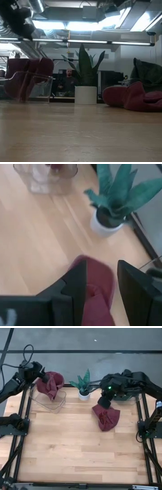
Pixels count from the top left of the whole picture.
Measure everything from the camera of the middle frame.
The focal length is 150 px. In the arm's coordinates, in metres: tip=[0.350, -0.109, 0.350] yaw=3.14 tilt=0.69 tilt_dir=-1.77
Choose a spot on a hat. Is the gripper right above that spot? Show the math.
Hat: at (96, 283)
Going straight down, the gripper lands at: (74, 286)
Gap right in the picture ≈ 0.064 m
Gap up in the picture ≈ 0.010 m
Picture right, in the arm's axes = (cos(yaw), sin(yaw)) = (cos(3.14), sin(3.14)) = (-1.000, 0.002)
Picture up, in the arm's axes = (-sin(yaw), cos(yaw)) = (-0.002, -1.000)
Move = gap right · picture right + gap up · picture up = 0.064 · (-1.000, 0.002) + 0.010 · (-0.002, -1.000) = (-0.064, -0.010) m
Target = tip + move = (0.350, -0.109) + (-0.064, -0.010) = (0.286, -0.119) m
Length of the move = √((-0.064)² + (-0.010)²) = 0.065 m
Lined up (within 0.02 m)? 0.065 ≥ 0.02, so no
